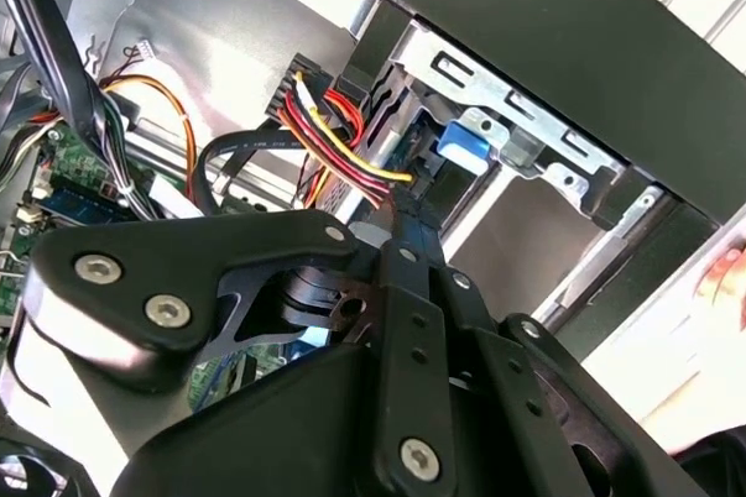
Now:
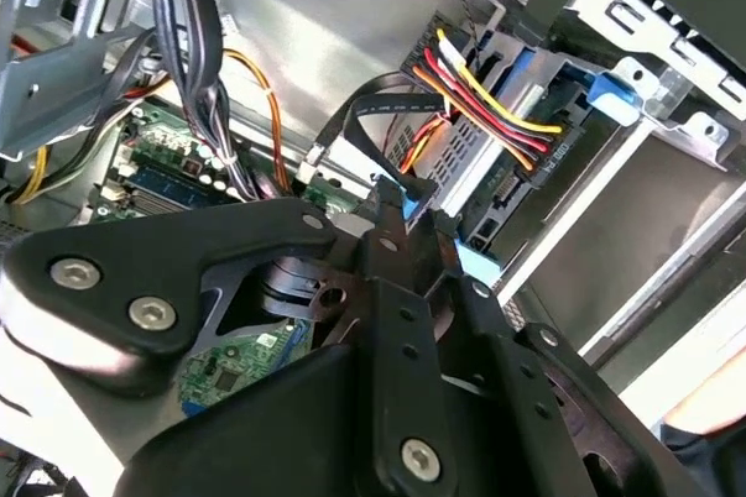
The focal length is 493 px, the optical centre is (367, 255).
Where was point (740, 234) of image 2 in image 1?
[602, 286]
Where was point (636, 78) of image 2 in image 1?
[485, 128]
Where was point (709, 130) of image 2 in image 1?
[568, 180]
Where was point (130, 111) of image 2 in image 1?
[45, 134]
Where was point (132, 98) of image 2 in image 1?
[41, 122]
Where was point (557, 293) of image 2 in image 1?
hidden
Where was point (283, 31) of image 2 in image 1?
[203, 57]
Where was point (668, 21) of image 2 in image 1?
[499, 76]
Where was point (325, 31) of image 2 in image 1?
[244, 58]
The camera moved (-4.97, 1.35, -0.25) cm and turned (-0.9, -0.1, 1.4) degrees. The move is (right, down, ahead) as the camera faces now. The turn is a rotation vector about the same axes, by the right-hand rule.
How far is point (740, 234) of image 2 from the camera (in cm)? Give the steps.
Match in image 1: (602, 286)
Lens distortion: small
Without the rotation = (602, 286) rotated by (0.9, 0.1, -1.4) degrees = (603, 272)
Shift in x = 603 − 740 = -137 px
Pixels from centre = 603 − 367 = 236 px
Depth = (focal length × move right − pixels from centre × move ahead) / shift = (493 × (-4.97) − 236 × (-0.25)) / (-137) = (-2450.21 − (-59)) / (-137) = -2391.21 / (-137) = 17.5 cm
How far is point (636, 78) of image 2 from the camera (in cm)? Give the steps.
Match in image 1: (485, 128)
Lens distortion: small
Without the rotation = (485, 128) rotated by (0.9, 0.1, -1.4) degrees = (483, 117)
Shift in x = 483 − 636 = -153 px
Pixels from centre = 483 − 367 = 116 px
Depth = (focal length × move right − pixels from centre × move ahead) / shift = (493 × (-4.97) − 116 × (-0.25)) / (-153) = (-2450.21 − (-29)) / (-153) = -2421.21 / (-153) = 15.8 cm
